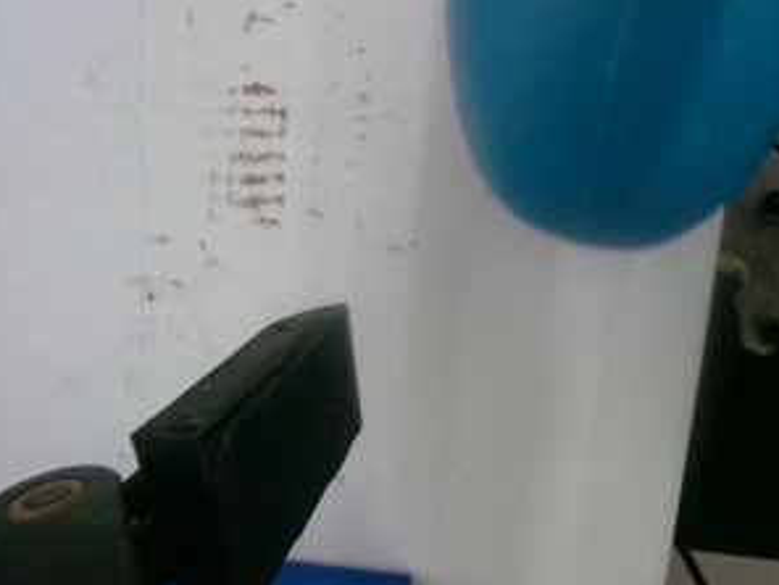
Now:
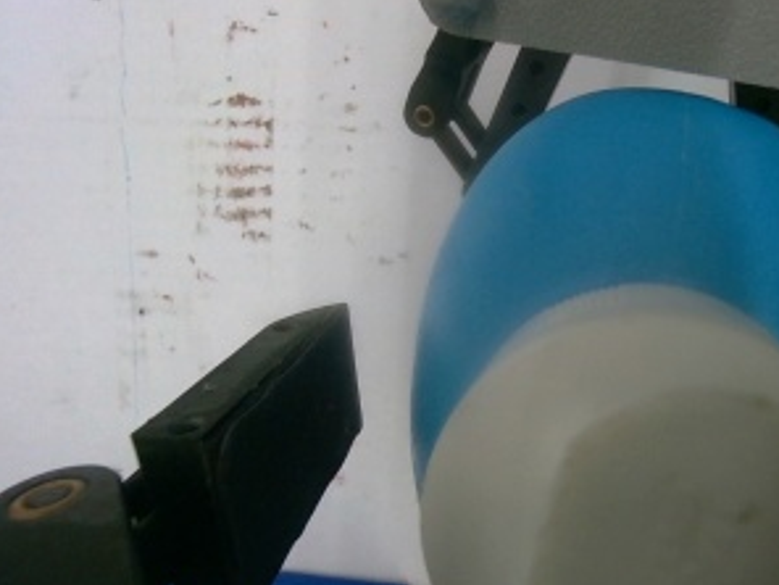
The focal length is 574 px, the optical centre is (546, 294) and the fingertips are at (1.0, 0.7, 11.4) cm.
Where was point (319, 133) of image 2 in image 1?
[333, 122]
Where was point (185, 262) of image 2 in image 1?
[196, 248]
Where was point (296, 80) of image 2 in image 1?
[311, 70]
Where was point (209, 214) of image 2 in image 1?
[221, 201]
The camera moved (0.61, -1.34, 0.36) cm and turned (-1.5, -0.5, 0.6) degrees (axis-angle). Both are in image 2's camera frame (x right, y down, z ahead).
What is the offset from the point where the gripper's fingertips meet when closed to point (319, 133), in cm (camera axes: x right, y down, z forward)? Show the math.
Match in image 1: (333, 122)
Lens distortion: small
Corrected for the turn = (333, 122) rotated by (1.5, 0.5, -0.6) degrees = (335, 108)
Disparity in y = 108 − 133 = -25 px
Pixels from centre = 108 − 294 = -186 px
Depth = (focal length × move down − pixels from centre × move ahead) ÷ disparity = (574 × (-1.34) − (-186) × 0.36) ÷ (-25) = (-769.16 − (-66.96)) ÷ (-25) = -702.2 ÷ (-25) = 28.1 cm
Right of the camera = (x − centre x) × depth ÷ focal length = (319 − 546) × 28.1 ÷ 574 = -11.1 cm
Down from the camera = (y − centre y) × depth ÷ focal length = (133 − 294) × 28.1 ÷ 574 = -7.9 cm
Offset = (right, down, depth) − fingertips = (-11.1, -7.9, 28.1) − (1.0, 0.7, 11.4) = (-12.1, -8.6, 16.7) cm
Between the fingers? no
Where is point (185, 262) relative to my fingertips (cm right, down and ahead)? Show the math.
Match in image 1: (196, 248)
Lens distortion: small
Corrected for the turn = (196, 248) rotated by (1.5, 0.5, -0.6) degrees = (201, 237)
Disparity in y = 237 − 262 = -25 px
Pixels from centre = 237 − 294 = -57 px
Depth = (focal length × move down − pixels from centre × move ahead) ÷ disparity = (574 × (-1.34) − (-57) × 0.36) ÷ (-25) = (-769.16 − (-20.52)) ÷ (-25) = -748.64 ÷ (-25) = 29.9 cm
Right of the camera ≈ -19.0 cm
Down from the camera ≈ -1.7 cm
Offset = (right, down, depth) − fingertips = (-19.0, -1.7, 29.9) − (1.0, 0.7, 11.4) = (-20.0, -2.4, 18.5) cm
Between the fingers? no
